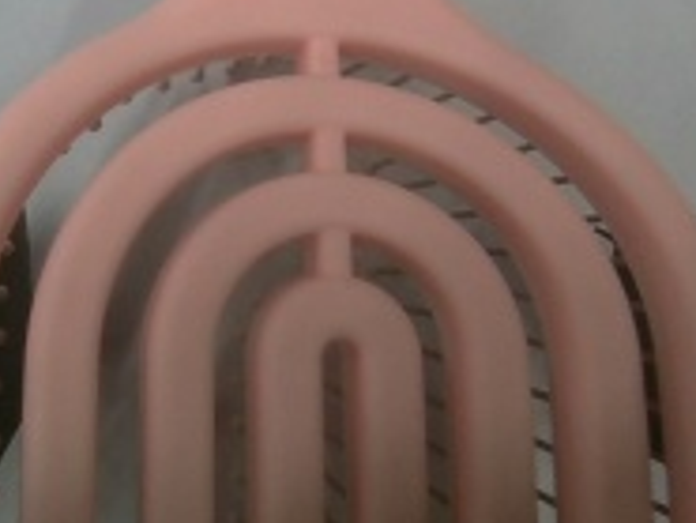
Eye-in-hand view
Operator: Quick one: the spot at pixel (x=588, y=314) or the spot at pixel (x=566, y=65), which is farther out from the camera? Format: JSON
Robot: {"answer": "spot at pixel (x=566, y=65)"}
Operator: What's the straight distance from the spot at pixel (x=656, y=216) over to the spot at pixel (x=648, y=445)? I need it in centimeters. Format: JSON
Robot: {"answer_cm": 1.9}
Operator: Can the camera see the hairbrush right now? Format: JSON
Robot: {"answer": true}
